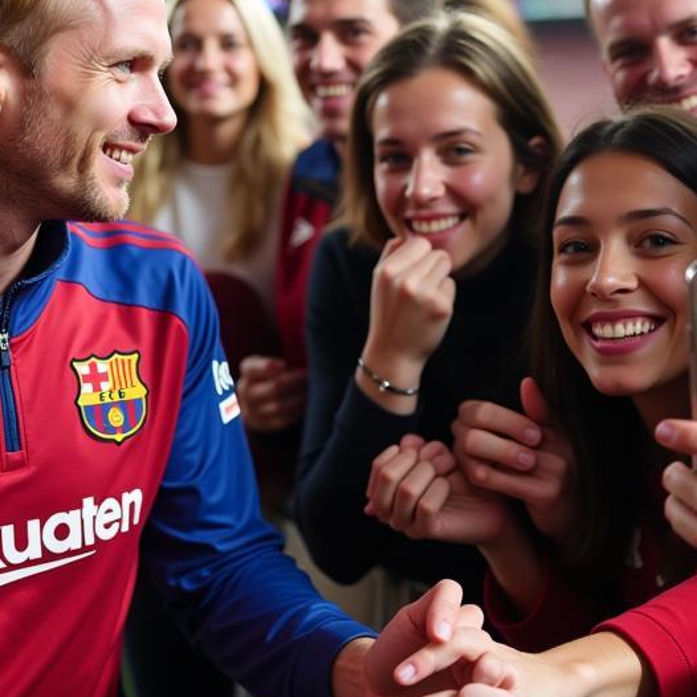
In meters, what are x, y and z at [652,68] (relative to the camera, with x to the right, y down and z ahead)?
(0.56, -0.52, 2.25)

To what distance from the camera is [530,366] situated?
5.91ft

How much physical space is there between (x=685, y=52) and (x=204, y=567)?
129 cm

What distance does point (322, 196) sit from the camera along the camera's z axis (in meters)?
2.63

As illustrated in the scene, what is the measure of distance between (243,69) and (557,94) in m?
10.5

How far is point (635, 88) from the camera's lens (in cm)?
227

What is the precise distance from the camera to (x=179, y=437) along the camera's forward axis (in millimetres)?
1711

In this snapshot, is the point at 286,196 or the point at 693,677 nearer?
the point at 693,677

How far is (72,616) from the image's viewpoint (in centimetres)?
156

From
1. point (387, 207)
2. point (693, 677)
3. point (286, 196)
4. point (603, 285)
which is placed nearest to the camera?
point (693, 677)

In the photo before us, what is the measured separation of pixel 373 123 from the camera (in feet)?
6.93

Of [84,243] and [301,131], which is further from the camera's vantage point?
[301,131]

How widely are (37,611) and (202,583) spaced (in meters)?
0.28

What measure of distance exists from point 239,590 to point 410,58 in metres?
0.96

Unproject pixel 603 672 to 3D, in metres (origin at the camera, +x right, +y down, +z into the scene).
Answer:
(0.26, 0.33, 1.26)

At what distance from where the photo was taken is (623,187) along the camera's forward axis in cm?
159

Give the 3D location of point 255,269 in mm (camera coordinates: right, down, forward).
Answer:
(-212, -179, 2744)

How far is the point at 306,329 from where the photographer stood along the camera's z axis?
2.18 meters

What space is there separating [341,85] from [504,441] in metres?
1.40

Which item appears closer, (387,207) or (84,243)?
(84,243)

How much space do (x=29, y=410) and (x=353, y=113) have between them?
0.93 m

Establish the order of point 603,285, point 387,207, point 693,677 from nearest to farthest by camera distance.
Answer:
point 693,677 < point 603,285 < point 387,207

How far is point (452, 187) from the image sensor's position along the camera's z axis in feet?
6.62
